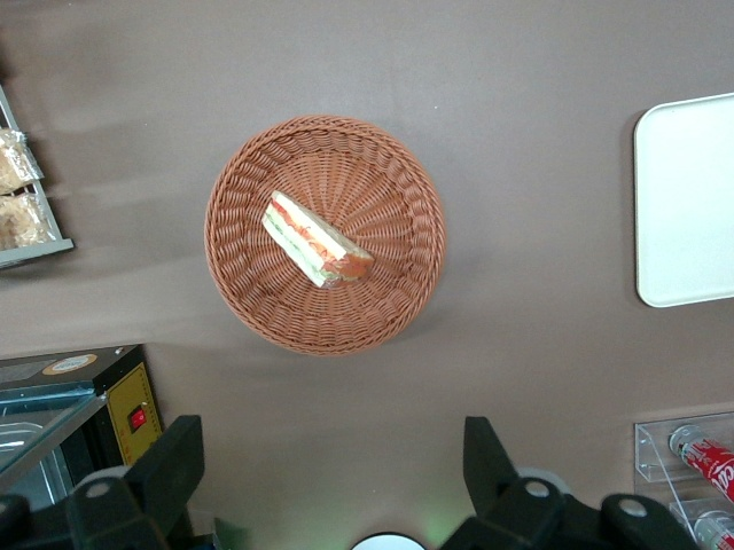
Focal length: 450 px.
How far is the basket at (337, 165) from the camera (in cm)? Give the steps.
True span ~ 28.9 cm
Edge pixels: (205, 235), (444, 235)
Apparent span = 444 - 205 = 239 px
Depth = focal length * true span / apparent span = 450 * 28.9 / 239 = 54.4 cm
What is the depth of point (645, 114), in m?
0.548
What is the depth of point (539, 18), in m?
0.528
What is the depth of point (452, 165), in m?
0.568
